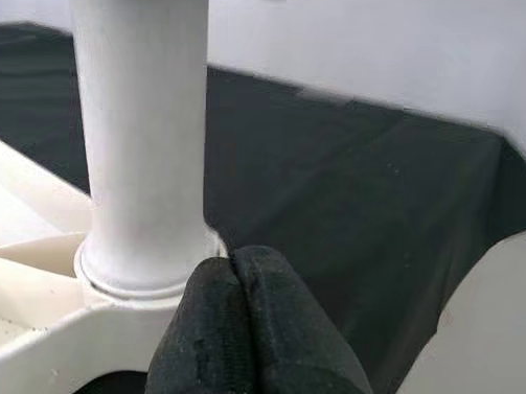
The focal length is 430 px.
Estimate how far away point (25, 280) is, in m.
0.188
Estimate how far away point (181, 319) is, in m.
0.072
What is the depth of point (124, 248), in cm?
16.2
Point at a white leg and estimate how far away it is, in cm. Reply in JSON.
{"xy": [138, 25], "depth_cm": 12.2}
